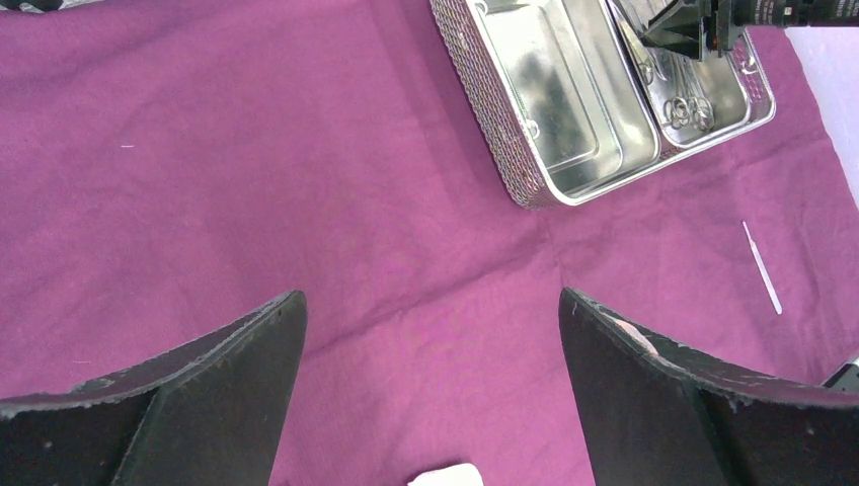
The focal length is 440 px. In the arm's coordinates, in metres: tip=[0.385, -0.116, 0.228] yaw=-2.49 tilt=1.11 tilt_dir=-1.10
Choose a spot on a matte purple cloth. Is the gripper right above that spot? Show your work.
Matte purple cloth: pixel (302, 179)
Where the gripper would land: (342, 318)
Offset right in the picture ≈ -0.036 m
Offset up in the picture ≈ 0.109 m
Picture right, in the arm's axes = (cos(yaw), sin(yaw)) = (cos(-2.49), sin(-2.49)) = (-0.795, -0.606)
Picture up, in the arm's axes = (-sin(yaw), cos(yaw)) = (0.606, -0.795)
Move = offset right × picture right + offset up × picture up = -0.036 × (-0.795, -0.606) + 0.109 × (0.606, -0.795) = (0.095, -0.065) m
Goal = tip + move = (0.385, -0.116) + (0.095, -0.065) = (0.480, -0.181) m
Distance to move = √(0.095² + (-0.065)²) = 0.115 m
Lined up (within 0.02 m)? 0.115 ≥ 0.02, so no
